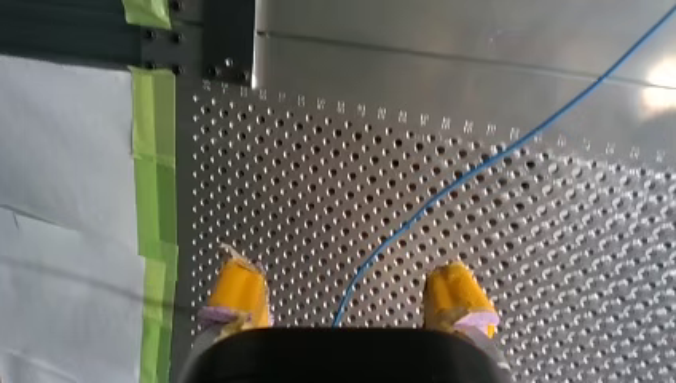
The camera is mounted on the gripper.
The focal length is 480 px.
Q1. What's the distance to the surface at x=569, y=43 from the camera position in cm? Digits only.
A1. 39.6

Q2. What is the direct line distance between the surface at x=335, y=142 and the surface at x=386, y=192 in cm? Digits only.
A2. 7.0

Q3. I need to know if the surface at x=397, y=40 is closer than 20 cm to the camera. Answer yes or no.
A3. no

